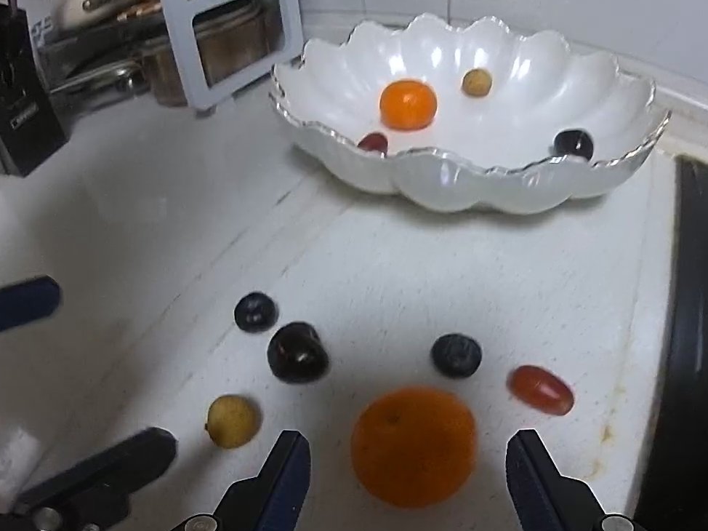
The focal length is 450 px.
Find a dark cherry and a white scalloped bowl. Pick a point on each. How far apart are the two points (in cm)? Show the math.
Dark cherry: at (296, 353), depth: about 18.9 cm
White scalloped bowl: at (611, 181), depth: about 23.1 cm
Difference in the image plane: about 19.0 cm
Depth difference = 23.1 - 18.9 = 4.2 cm
Total distance = sqrt(difference in the image plane^2 + depth difference^2) = sqrt(19.0^2 + 4.2^2) = 19.5 cm
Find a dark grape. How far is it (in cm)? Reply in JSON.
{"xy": [572, 142], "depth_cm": 28.7}
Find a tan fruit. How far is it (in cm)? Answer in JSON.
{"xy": [475, 81], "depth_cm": 36.2}
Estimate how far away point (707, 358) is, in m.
0.20
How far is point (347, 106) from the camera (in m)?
0.34
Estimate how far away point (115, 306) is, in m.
0.24
